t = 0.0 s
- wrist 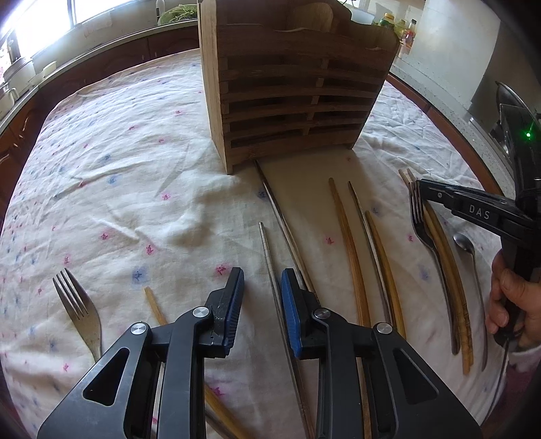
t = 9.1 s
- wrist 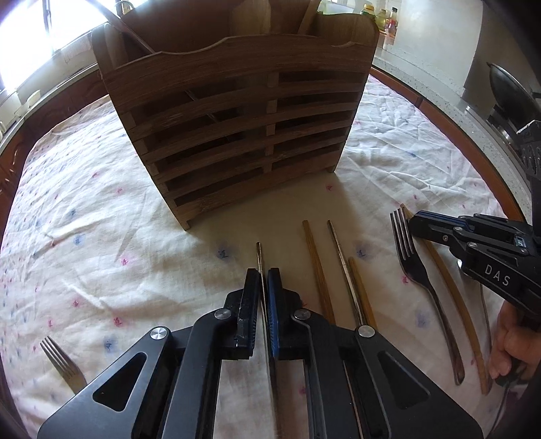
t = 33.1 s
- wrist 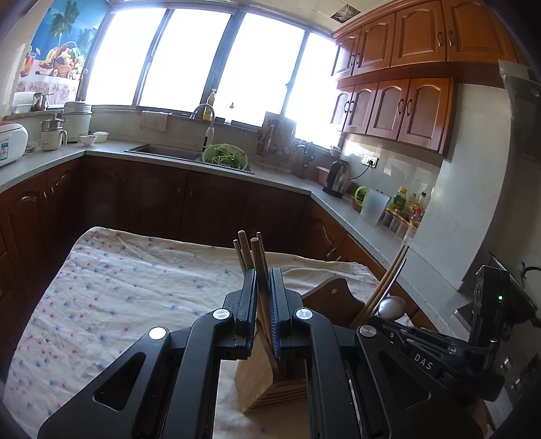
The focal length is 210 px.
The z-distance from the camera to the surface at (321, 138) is 183.1 cm.
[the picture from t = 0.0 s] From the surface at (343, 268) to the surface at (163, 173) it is 16.2 cm.
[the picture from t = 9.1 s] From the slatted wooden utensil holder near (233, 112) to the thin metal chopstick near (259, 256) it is 8.9 cm.
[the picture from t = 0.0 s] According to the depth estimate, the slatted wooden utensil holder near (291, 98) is 12.6 cm from the camera.
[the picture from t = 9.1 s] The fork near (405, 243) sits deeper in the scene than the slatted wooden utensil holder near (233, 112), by 4.5 cm.
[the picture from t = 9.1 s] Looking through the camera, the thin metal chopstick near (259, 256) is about 13.5 cm away.
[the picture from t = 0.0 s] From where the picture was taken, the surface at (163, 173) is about 16.3 cm away.
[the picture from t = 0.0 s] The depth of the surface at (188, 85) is 25.1 cm.
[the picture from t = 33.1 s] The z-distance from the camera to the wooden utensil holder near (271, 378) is 13.0 cm.
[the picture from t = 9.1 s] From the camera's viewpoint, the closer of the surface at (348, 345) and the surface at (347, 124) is the surface at (348, 345).
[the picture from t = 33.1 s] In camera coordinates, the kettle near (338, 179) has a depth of 129.1 cm.
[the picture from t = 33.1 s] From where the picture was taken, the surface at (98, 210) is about 104.2 cm away.
